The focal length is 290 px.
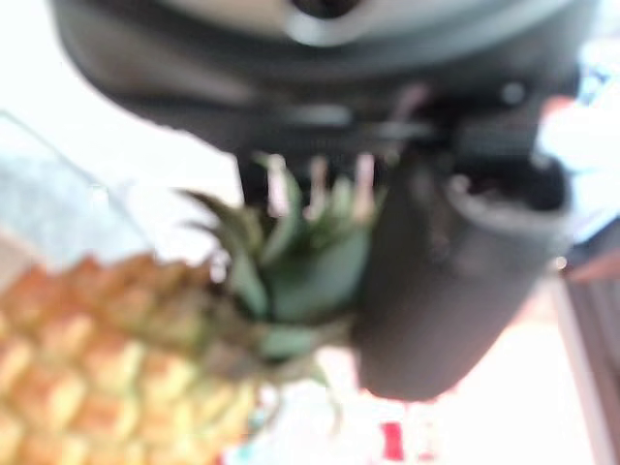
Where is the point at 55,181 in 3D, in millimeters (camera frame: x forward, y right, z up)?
(174, -159, 37)

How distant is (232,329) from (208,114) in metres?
0.07

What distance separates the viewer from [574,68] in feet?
0.15

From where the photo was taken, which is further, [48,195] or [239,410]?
[48,195]

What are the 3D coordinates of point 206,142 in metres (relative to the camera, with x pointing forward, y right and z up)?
(0.066, -0.026, 0.022)

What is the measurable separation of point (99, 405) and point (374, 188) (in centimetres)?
10.1

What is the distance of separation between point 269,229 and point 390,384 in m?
0.06

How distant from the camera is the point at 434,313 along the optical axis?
0.200 ft

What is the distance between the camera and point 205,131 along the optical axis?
0.06m

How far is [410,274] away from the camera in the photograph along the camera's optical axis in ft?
0.20

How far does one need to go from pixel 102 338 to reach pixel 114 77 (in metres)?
0.07

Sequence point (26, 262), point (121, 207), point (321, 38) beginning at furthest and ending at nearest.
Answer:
point (121, 207) → point (26, 262) → point (321, 38)

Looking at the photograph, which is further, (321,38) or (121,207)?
(121,207)

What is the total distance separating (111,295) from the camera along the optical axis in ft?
0.30

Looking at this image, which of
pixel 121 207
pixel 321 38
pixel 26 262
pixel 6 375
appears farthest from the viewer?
pixel 121 207

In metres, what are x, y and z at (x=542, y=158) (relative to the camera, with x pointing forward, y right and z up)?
(0.052, 0.038, 0.015)

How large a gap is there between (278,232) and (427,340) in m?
0.06

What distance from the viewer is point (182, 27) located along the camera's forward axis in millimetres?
41

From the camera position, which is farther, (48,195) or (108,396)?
(48,195)

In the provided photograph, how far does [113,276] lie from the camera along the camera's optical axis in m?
0.10

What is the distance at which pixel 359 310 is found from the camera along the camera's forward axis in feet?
0.28

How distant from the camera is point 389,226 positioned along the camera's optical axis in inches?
2.56
